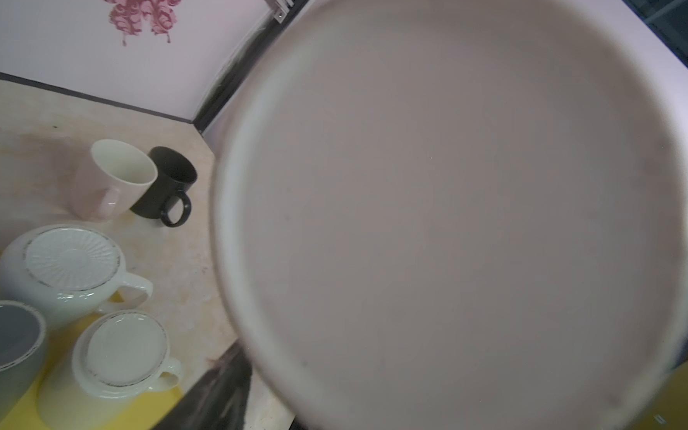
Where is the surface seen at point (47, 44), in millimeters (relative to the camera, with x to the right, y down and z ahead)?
(-534, -286, 447)

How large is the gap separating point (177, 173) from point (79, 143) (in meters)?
0.159

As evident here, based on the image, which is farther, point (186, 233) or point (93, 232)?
point (186, 233)

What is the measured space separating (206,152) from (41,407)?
1.977 ft

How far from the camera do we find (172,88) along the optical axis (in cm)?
68.1

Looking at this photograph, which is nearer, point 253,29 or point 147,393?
point 147,393

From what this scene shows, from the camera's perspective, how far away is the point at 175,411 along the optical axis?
0.065m

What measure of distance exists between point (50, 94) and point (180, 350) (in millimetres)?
491

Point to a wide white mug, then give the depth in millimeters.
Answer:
(71,261), 264 millimeters

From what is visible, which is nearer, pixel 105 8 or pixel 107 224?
pixel 107 224

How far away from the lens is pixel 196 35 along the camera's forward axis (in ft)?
2.055

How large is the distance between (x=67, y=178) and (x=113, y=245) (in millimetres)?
201

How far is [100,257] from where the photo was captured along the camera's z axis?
287mm

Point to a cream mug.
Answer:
(125, 350)

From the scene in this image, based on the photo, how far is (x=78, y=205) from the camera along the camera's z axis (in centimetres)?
36.8

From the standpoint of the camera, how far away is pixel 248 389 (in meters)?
0.085

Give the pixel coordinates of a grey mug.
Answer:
[0,338]

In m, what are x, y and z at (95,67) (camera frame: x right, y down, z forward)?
(-0.519, -0.289, 0.523)

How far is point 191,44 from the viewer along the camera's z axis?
0.636m

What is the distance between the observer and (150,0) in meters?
0.508
